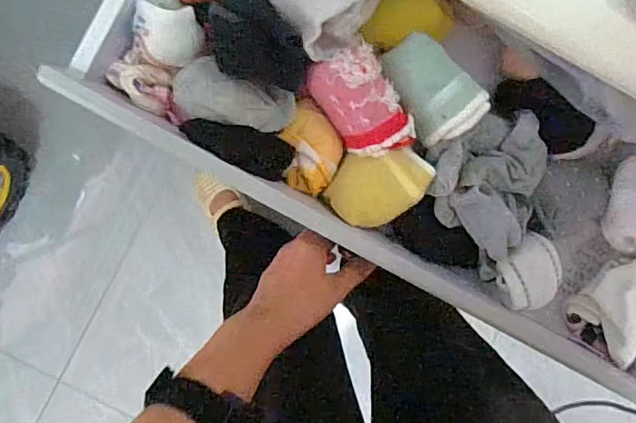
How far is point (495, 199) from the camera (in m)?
0.43
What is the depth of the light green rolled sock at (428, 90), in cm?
42.9
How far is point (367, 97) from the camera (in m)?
0.41
